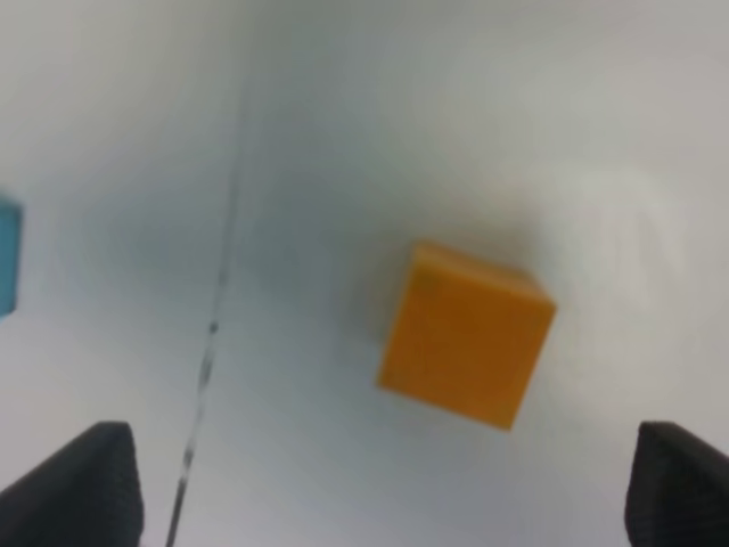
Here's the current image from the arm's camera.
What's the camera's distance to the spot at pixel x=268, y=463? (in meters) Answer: Depth: 0.240 meters.
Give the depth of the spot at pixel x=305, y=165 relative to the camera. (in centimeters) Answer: I'd estimate 21.2 centimeters.
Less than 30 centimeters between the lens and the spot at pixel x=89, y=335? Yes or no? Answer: yes
